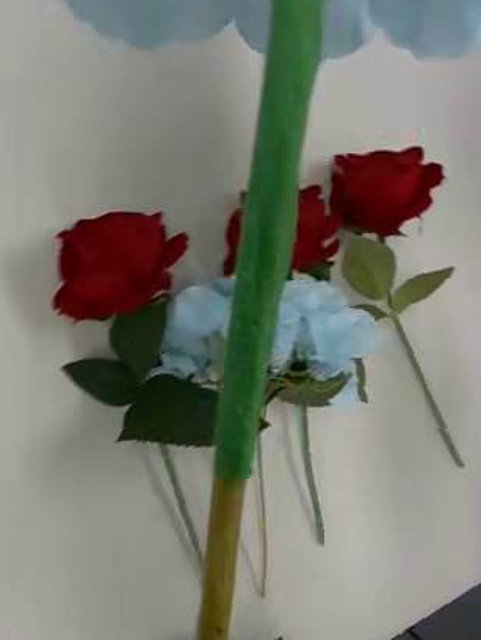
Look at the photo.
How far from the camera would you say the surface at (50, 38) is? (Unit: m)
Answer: The surface at (50, 38) sits about 0.414 m away.
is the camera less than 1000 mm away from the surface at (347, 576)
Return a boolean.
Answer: True
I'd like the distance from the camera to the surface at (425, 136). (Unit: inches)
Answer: The camera is 23.8 in from the surface at (425, 136).
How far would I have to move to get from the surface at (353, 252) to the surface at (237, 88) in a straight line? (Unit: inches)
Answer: Straight line: 6.1 in.
